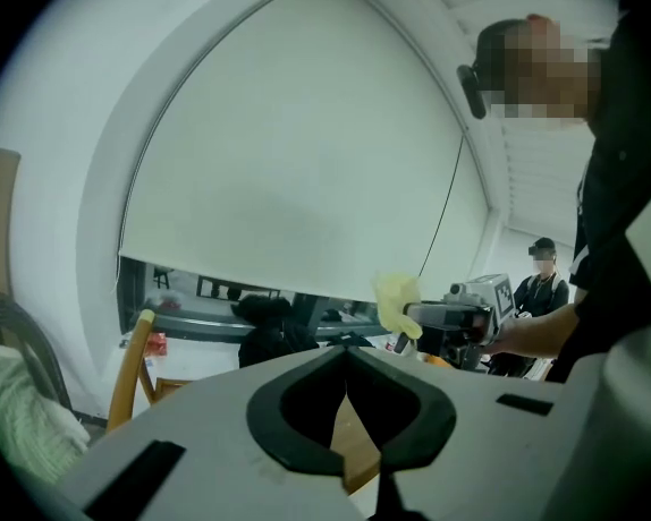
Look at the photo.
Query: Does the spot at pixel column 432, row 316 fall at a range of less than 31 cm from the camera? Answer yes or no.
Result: Yes.
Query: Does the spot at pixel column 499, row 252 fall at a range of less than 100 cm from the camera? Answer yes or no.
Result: No.
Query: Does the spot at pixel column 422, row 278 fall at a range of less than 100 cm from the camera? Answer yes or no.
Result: No.
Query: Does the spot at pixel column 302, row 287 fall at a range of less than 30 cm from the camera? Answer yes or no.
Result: No.
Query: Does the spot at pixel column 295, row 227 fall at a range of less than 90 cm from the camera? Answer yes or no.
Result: Yes.
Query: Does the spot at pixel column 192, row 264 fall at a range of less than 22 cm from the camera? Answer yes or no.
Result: No.
